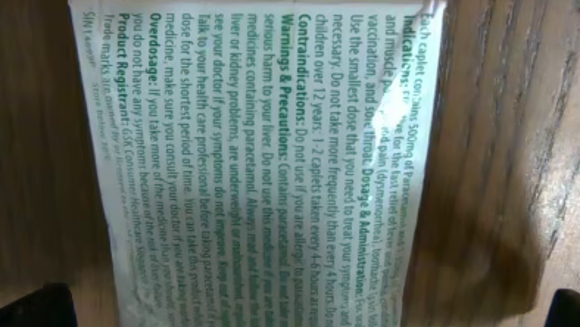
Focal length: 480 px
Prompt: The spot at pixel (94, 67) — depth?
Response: The camera is 6.4 cm from the spot at pixel (94, 67).

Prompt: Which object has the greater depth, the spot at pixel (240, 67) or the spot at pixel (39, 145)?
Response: Farther: the spot at pixel (39, 145)

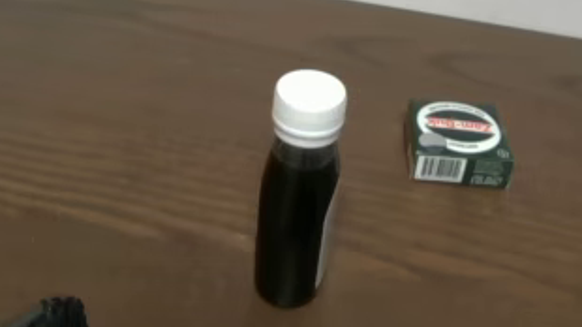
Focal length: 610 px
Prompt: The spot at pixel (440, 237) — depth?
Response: The camera is 34.6 cm from the spot at pixel (440, 237).

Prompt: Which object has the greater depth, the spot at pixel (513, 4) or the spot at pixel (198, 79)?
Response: Farther: the spot at pixel (513, 4)

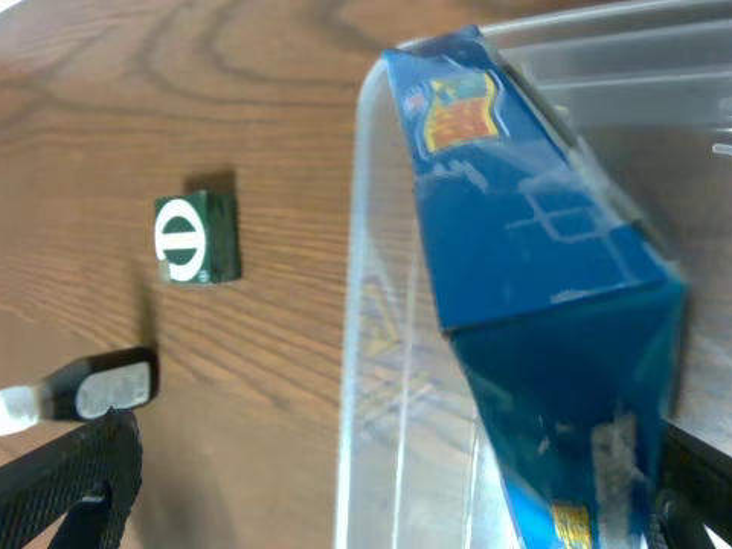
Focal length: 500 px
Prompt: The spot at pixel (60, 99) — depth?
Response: The camera is 48.9 cm from the spot at pixel (60, 99).

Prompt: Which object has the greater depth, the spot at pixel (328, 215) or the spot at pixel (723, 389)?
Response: Farther: the spot at pixel (328, 215)

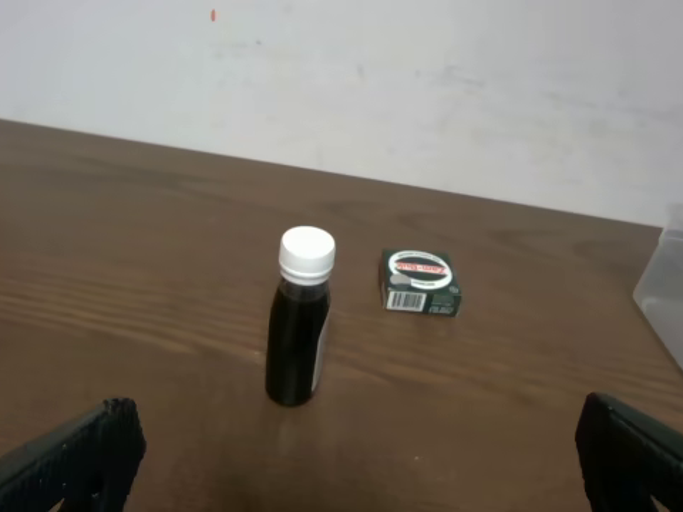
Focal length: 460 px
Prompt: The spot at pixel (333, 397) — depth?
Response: The camera is 30.4 cm from the spot at pixel (333, 397).

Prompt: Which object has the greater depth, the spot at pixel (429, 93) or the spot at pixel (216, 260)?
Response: Farther: the spot at pixel (429, 93)

